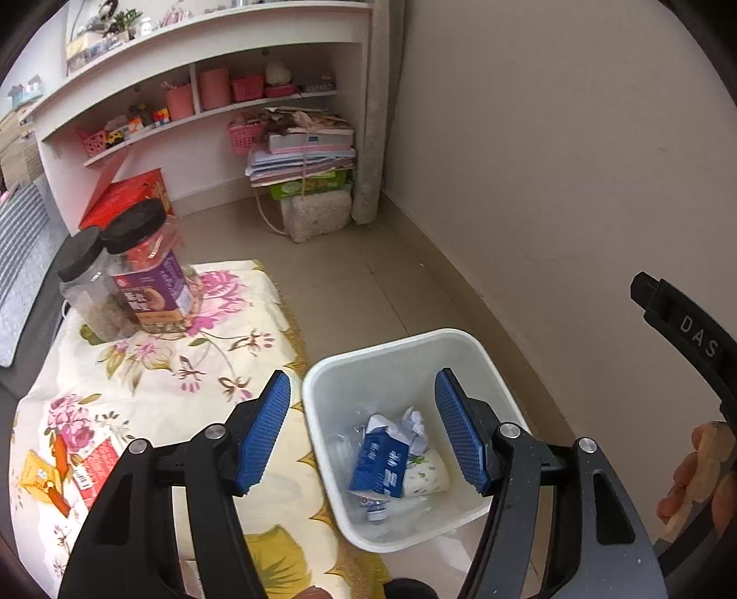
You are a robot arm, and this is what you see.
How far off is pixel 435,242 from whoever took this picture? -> Measured from the camera, pixel 435,242 is 765 mm away.
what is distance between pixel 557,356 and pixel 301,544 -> The estimated distance from pixel 301,544 to pixel 557,356 is 516 mm.
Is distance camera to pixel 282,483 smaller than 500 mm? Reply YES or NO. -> YES
